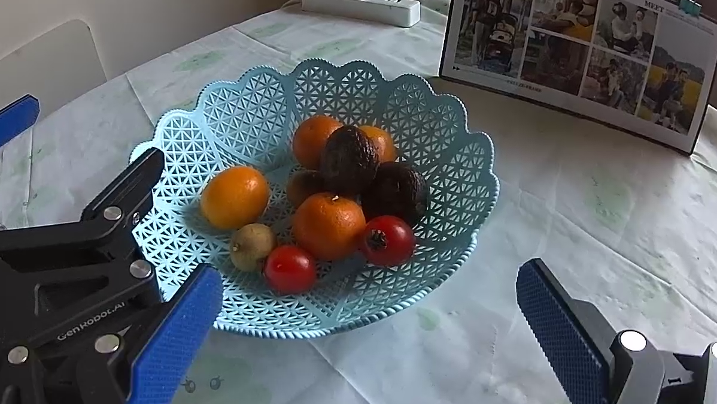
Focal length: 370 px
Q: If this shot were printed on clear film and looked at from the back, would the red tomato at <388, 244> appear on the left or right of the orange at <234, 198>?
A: Left
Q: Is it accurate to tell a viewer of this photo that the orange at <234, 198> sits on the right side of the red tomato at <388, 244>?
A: No
